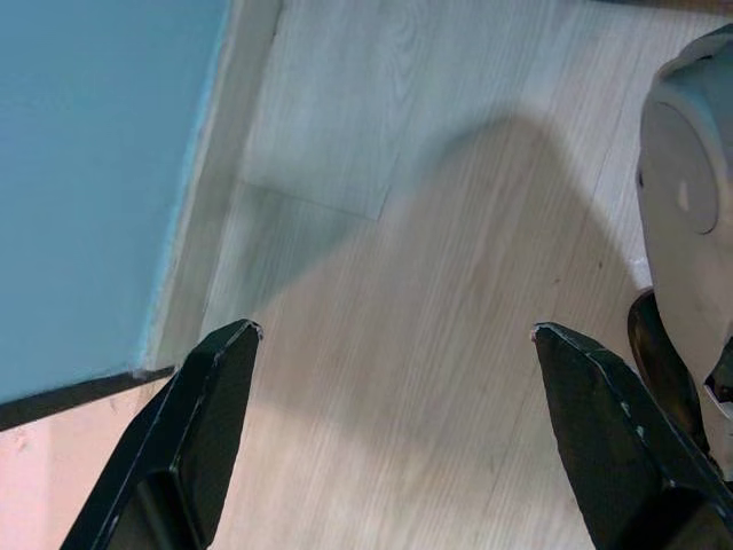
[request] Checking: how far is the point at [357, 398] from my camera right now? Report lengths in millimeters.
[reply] 534 millimeters
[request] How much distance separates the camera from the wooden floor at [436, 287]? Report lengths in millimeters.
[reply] 521 millimeters
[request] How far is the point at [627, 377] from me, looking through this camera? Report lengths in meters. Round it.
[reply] 0.08 meters
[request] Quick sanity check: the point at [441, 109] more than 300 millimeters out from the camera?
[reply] yes
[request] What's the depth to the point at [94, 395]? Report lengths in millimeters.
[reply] 455 millimeters
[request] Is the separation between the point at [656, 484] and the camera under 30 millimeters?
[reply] no
